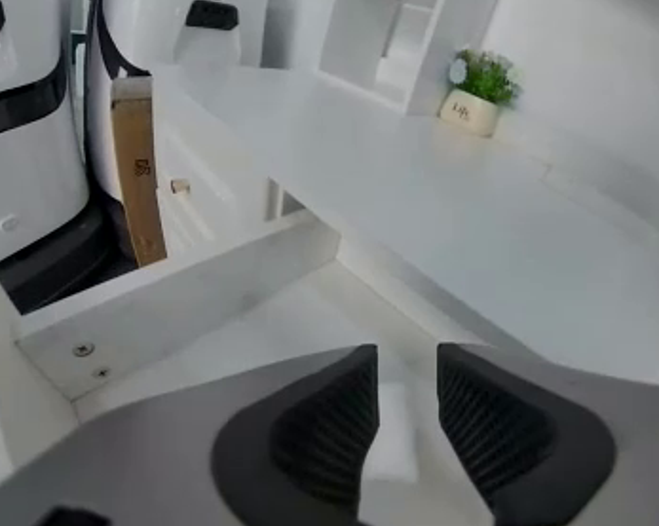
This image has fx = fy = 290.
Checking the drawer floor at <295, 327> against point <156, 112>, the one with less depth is the drawer floor at <295, 327>.
